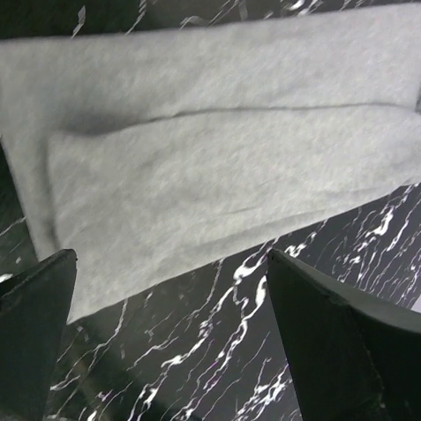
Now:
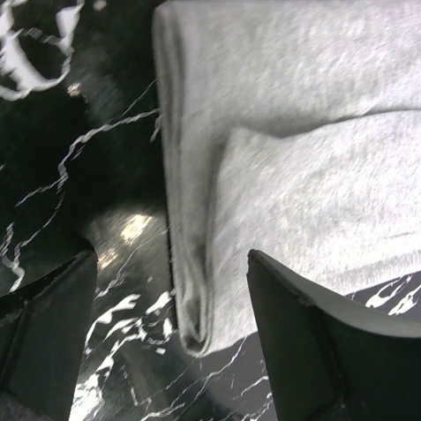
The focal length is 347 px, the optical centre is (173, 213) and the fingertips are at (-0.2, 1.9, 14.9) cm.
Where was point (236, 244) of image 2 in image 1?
[82, 223]
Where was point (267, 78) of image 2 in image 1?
[81, 94]
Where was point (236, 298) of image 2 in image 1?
[88, 267]
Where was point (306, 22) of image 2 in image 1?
[98, 53]
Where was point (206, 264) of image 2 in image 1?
[56, 241]
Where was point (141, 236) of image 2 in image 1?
[2, 224]
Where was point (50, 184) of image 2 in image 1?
out of view
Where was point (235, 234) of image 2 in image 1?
[78, 215]
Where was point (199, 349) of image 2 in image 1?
[67, 316]
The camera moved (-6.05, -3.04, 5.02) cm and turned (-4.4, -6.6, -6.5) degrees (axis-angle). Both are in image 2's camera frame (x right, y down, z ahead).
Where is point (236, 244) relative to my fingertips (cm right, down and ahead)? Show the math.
In image 1: (82, 223)
Lens distortion: small
Without the rotation = (82, 223) rotated by (4.4, 6.6, 6.5) degrees = (124, 189)
Disparity in x = 124 − 236 = -112 px
Pixels from centre = 124 − 173 = -49 px
Depth = (focal length × move right − pixels from centre × move ahead) ÷ disparity = (347 × (-6.05) − (-49) × 5.02) ÷ (-112) = (-2099.35 − (-245.98)) ÷ (-112) = -1853.37 ÷ (-112) = 16.5 cm
Right of the camera = (x − centre x) × depth ÷ focal length = (236 − 173) × 16.5 ÷ 347 = 3.0 cm
Down from the camera = (y − centre y) × depth ÷ focal length = (244 − 213) × 16.5 ÷ 347 = 1.5 cm
Offset = (right, down, depth) − fingertips = (3.0, 1.5, 16.5) − (-0.2, 1.9, 14.9) = (3.2, -0.4, 1.6) cm
Between the fingers? maybe
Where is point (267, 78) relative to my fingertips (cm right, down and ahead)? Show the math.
In image 1: (81, 94)
Lens distortion: small
Without the rotation = (81, 94) rotated by (4.4, 6.6, 6.5) degrees = (136, 59)
Disparity in x = 136 − 267 = -131 px
Pixels from centre = 136 − 173 = -37 px
Depth = (focal length × move right − pixels from centre × move ahead) ÷ disparity = (347 × (-6.05) − (-37) × 5.02) ÷ (-131) = (-2099.35 − (-185.74)) ÷ (-131) = -1913.61 ÷ (-131) = 14.6 cm
Right of the camera = (x − centre x) × depth ÷ focal length = (267 − 173) × 14.6 ÷ 347 = 4.0 cm
Down from the camera = (y − centre y) × depth ÷ focal length = (78 − 213) × 14.6 ÷ 347 = -5.7 cm
Offset = (right, down, depth) − fingertips = (4.0, -5.7, 14.6) − (-0.2, 1.9, 14.9) = (4.2, -7.6, -0.3) cm
Between the fingers? no
